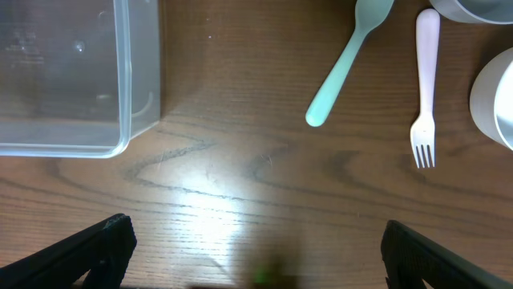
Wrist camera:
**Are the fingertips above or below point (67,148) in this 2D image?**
below

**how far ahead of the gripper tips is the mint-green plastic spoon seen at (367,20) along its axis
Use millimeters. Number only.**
209

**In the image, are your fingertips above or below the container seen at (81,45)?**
below

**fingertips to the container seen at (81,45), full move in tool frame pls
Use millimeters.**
left: 183, up: 53, forward: 216

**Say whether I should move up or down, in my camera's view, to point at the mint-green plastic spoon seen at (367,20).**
up

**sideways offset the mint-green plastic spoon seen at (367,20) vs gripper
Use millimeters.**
right: 109

